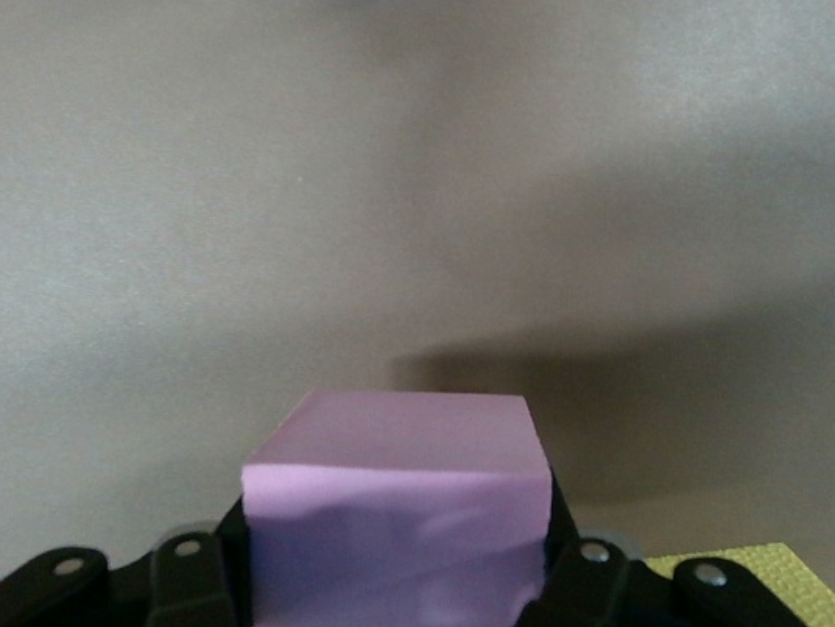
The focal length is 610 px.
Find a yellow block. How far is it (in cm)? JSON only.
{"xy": [775, 562], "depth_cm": 21.8}
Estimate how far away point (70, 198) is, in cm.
21.4
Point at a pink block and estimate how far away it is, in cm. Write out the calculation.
Pixel: (398, 507)
Endpoints: (248, 520), (547, 520)
Span in pixels = 547 − 248 = 299 px
Physical span ≈ 6.1 cm
Depth = focal length × physical span / span in pixels = 610 × 6.1 / 299 = 12.4 cm
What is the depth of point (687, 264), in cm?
21.4
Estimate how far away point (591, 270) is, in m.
0.215
